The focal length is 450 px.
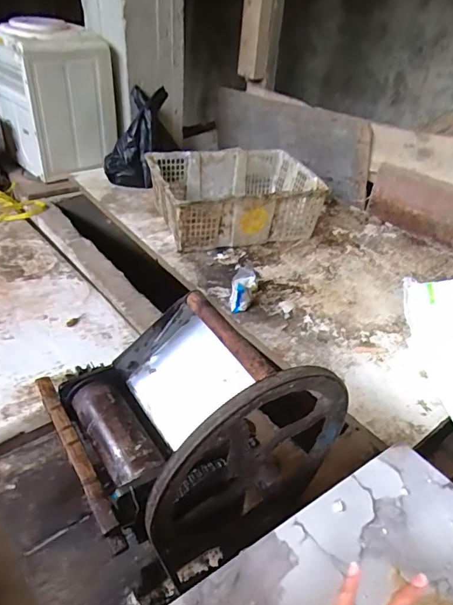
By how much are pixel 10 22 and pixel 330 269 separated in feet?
4.023

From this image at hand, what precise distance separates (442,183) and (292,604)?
4.427ft

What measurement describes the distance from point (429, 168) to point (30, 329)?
1.263 metres

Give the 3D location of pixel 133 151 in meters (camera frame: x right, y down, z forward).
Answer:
(-0.313, -0.510, 1.554)

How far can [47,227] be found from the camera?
1.402m

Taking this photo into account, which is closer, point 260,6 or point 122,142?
point 122,142

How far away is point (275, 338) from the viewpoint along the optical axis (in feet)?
3.275

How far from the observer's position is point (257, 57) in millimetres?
1826

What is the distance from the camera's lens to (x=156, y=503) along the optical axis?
403 mm

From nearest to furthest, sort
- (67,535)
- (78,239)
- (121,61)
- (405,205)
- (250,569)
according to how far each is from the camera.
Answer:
(250,569) → (67,535) → (78,239) → (405,205) → (121,61)

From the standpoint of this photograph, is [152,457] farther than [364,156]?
No

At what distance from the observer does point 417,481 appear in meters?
0.482

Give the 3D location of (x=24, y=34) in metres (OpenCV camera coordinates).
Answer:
(-0.624, -0.830, 1.448)

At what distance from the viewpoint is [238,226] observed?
4.195ft

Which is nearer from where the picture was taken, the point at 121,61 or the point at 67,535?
the point at 67,535

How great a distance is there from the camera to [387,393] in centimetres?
88.6

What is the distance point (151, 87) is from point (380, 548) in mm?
1871

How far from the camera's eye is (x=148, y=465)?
462 mm

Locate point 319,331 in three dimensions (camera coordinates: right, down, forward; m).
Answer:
(0.217, 0.068, 1.029)

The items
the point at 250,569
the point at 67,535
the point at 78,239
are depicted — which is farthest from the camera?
the point at 78,239

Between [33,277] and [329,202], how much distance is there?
1.020 meters

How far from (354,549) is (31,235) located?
1251 mm

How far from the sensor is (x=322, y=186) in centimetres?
130.0
